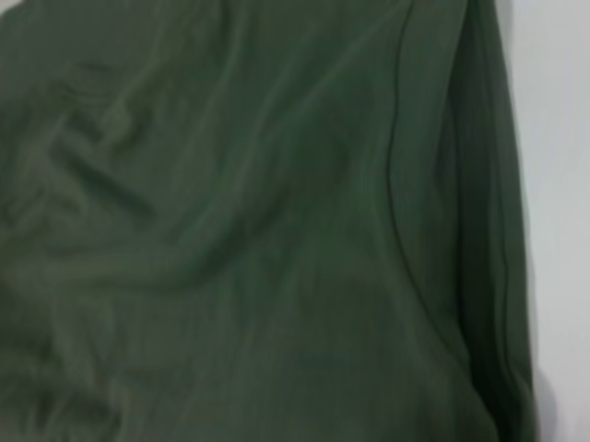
**Question:** What is the distance between the camera and the shirt at 248,231?
**Answer:** Around 30 centimeters

**Question:** For the spot at pixel 497,307 and the spot at pixel 69,319, whose distance to the camera is larger?
**Answer:** The spot at pixel 69,319

**Question:** Determine the distance from the shirt at 248,231 to the spot at pixel 497,307.
**Answer:** Around 13 centimeters

